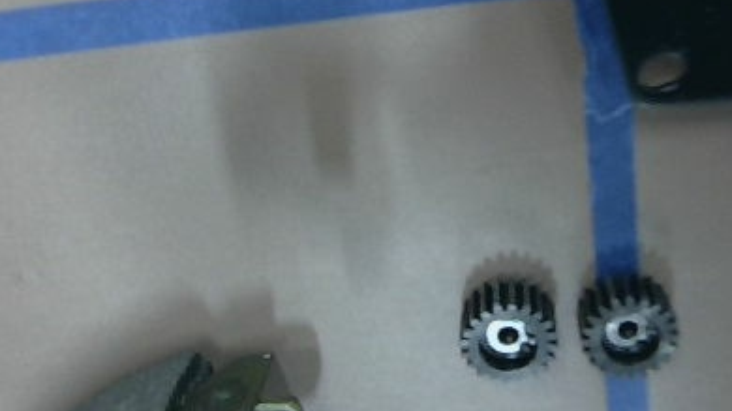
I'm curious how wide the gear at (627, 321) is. The gear at (627, 321): about 2.1 centimeters.
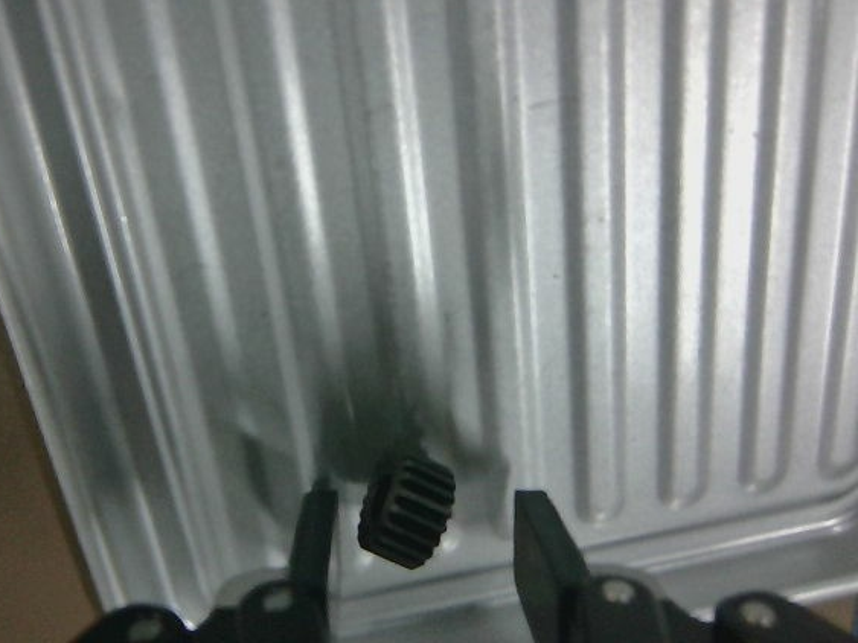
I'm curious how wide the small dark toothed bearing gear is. The small dark toothed bearing gear: about 1.8 centimeters.
